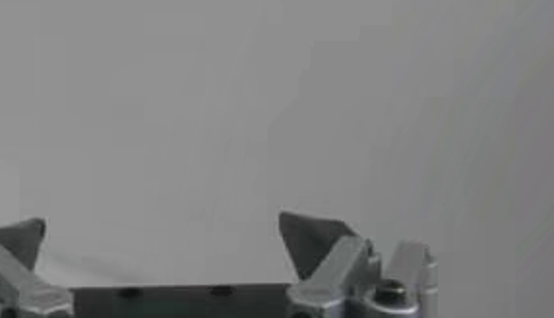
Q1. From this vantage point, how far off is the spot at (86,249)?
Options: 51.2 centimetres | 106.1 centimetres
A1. 51.2 centimetres

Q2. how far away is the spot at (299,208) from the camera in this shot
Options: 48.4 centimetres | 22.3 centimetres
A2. 48.4 centimetres

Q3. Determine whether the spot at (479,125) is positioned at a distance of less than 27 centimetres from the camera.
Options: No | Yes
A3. No

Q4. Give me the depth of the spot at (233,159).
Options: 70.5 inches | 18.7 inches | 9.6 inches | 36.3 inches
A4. 18.7 inches

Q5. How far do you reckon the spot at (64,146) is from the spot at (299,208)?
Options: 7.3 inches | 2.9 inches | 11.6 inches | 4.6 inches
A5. 7.3 inches

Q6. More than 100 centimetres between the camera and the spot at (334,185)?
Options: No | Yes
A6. No

